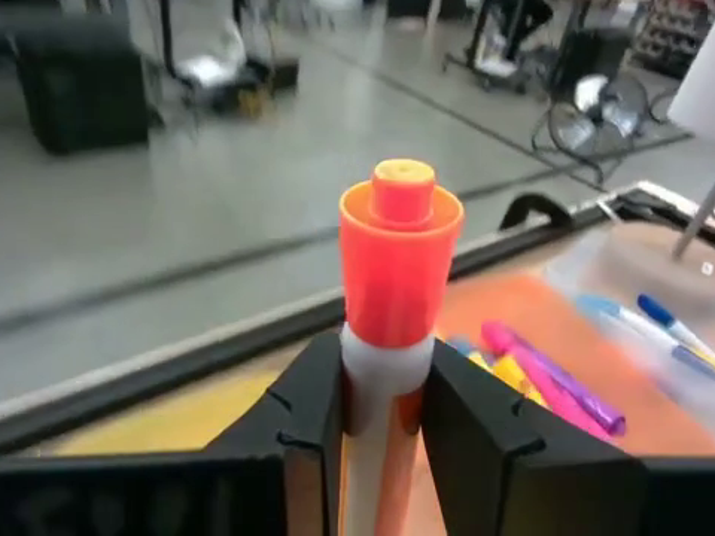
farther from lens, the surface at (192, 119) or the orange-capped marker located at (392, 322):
The surface at (192, 119).
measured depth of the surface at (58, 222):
1.82 metres.
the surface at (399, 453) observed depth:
0.10 metres.
